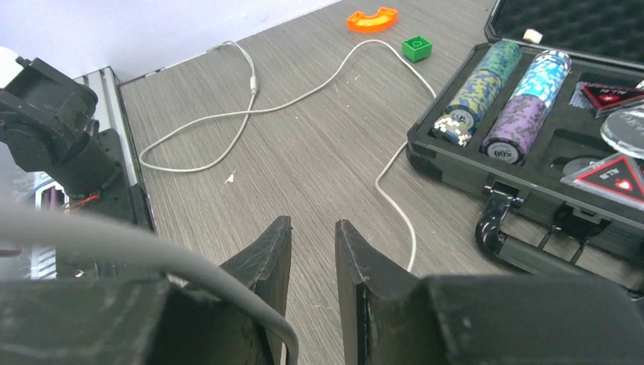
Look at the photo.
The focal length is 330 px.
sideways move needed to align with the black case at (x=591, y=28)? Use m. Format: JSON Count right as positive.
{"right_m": 0.326}
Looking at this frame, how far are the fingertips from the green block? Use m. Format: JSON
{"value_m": 0.439}
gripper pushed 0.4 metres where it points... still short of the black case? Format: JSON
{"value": false}
